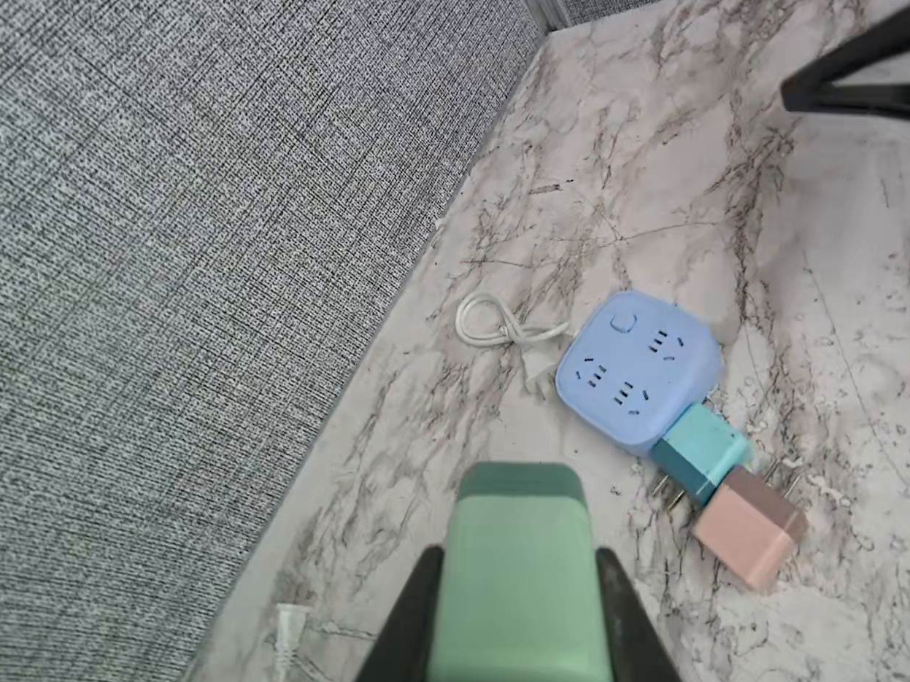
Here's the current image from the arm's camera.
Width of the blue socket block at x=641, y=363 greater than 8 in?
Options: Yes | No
No

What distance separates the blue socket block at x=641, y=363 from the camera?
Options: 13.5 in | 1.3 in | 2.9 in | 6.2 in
13.5 in

